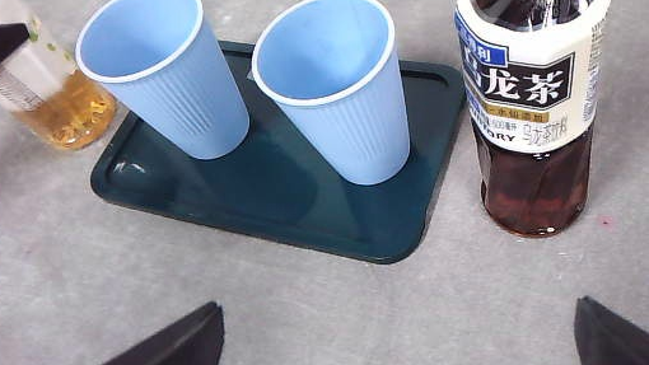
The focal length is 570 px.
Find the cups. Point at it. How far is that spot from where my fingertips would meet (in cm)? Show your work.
Where the fingertips would meet: at (402, 318), depth: about 12.3 cm
Cups: at (166, 69), depth: about 34.3 cm
Ahead = object depth - fingertip depth = 34.3 - 12.3 = 22.0 cm
Right of the fingertips: about -13.9 cm
Down from the fingertips: about -9.7 cm
Distance = sqrt(ahead^2 + right^2 + down^2) = sqrt(22.0^2 + (-13.9)^2 + (-9.7)^2) = 27.8 cm
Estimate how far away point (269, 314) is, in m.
0.364
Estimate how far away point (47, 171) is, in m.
0.464
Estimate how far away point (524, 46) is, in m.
0.216
